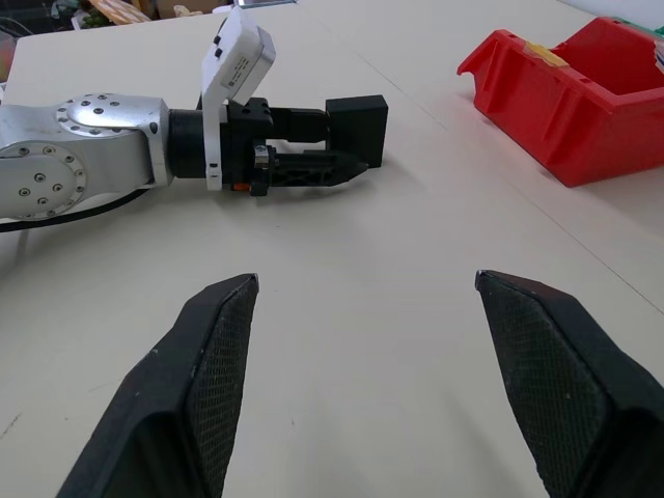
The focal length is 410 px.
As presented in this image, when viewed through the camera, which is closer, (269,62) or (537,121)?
(269,62)

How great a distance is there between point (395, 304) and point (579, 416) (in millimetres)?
188

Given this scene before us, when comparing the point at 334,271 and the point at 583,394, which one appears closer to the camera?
the point at 583,394

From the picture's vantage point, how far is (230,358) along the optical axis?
7.9cm

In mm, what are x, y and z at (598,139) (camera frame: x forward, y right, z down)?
(298, 200, -81)

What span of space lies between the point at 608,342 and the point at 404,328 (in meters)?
0.17

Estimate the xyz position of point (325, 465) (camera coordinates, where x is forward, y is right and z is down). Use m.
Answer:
(0.184, -0.001, 0.098)

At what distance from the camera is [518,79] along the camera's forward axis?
34.8 centimetres

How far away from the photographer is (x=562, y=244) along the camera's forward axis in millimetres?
294

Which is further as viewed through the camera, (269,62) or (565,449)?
(269,62)

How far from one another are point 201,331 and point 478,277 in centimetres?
7.1

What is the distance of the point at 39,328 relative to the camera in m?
0.24

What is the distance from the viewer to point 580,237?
0.981 ft

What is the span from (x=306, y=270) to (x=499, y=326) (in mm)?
184

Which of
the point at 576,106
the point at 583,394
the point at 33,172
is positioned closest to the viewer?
the point at 583,394

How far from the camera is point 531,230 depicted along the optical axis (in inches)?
11.93

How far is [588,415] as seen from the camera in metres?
0.06

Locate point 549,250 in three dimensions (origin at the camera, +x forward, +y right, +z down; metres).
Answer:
(0.290, 0.159, 0.001)

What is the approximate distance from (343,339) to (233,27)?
0.19 meters

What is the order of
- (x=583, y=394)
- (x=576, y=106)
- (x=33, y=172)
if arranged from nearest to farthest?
(x=583, y=394), (x=33, y=172), (x=576, y=106)

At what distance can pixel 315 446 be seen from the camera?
0.623ft

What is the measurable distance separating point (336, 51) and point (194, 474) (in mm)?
540

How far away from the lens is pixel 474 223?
30.7 cm
